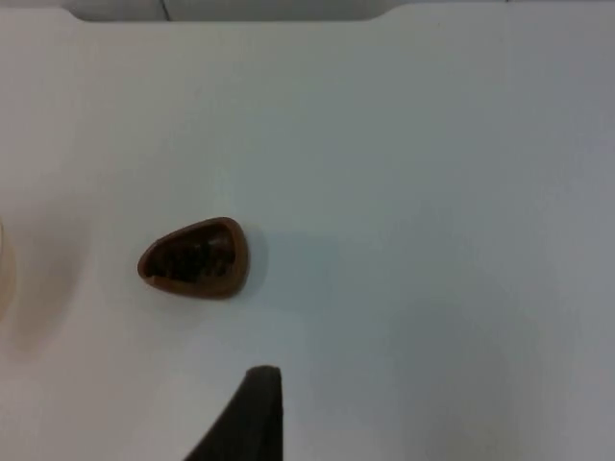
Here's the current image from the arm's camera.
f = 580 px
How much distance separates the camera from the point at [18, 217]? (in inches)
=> I'd say 22.2 inches.
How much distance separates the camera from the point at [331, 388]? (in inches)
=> I'd say 17.6 inches.
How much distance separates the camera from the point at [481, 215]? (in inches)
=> I'd say 19.9 inches.
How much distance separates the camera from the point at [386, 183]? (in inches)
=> I'd say 21.0 inches.
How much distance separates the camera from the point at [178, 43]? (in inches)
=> I'd say 25.9 inches.
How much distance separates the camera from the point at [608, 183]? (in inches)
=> I'd say 20.0 inches.
